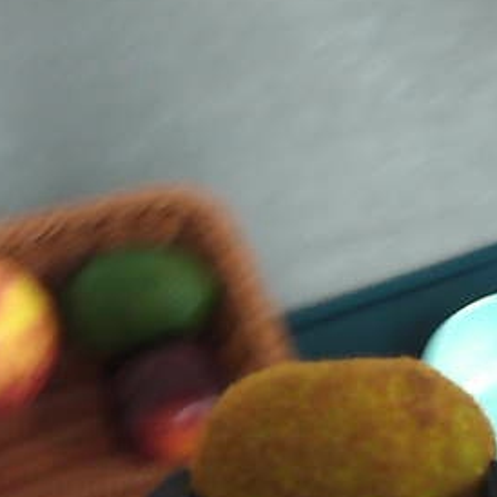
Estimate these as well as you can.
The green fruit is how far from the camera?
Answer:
Looks like 39.8 cm.
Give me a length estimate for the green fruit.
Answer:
7.6 cm, roughly.
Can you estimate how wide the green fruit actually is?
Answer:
Roughly 4.7 cm.
